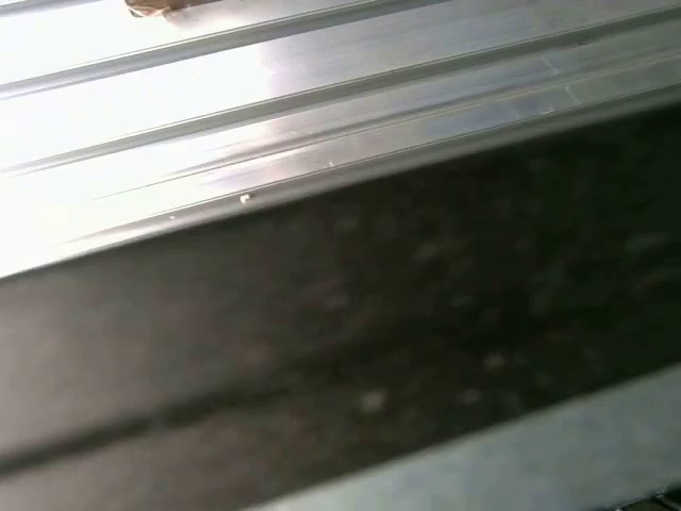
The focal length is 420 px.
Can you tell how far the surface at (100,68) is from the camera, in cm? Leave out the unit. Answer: 19.9
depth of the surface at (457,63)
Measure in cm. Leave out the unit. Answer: 21.2
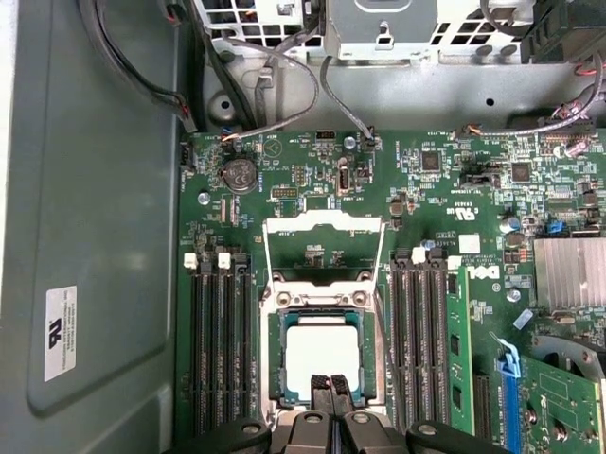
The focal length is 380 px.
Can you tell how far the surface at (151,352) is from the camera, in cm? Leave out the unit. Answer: 20.2
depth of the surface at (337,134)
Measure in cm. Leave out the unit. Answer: 24.4
